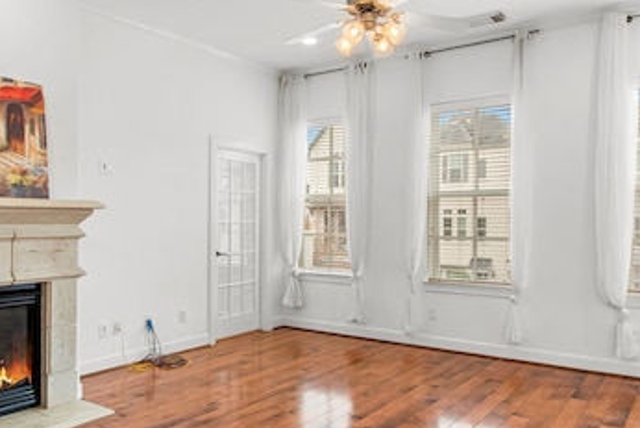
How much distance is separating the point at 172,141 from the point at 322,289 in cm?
247

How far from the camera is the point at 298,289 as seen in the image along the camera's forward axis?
6917mm

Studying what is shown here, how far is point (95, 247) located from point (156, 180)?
3.00 ft

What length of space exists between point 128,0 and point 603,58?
4.08m

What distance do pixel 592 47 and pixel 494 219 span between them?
1790mm

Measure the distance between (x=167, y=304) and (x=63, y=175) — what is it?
1.93 m

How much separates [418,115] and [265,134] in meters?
1.92

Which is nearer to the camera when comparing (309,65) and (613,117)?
(613,117)

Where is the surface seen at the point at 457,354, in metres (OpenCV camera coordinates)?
(1.38, 1.41, 5.68)

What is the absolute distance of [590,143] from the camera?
5035mm

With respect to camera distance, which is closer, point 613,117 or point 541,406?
point 541,406

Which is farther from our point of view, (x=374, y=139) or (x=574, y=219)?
(x=374, y=139)

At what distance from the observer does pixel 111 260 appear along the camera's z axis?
503 cm

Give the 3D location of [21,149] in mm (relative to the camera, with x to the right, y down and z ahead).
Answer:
(-1965, -426, 3744)

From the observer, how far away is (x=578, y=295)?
509 cm

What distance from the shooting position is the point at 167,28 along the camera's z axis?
547cm

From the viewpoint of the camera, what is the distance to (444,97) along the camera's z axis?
19.3 feet

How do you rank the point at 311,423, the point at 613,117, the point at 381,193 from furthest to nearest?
1. the point at 381,193
2. the point at 613,117
3. the point at 311,423

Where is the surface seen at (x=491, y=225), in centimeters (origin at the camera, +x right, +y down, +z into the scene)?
(172, 11, 569)

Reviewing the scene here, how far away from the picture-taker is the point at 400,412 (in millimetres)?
3978

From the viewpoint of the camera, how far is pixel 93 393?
4317 mm

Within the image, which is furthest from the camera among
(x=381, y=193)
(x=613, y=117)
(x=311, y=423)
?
(x=381, y=193)

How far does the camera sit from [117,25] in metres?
5.10
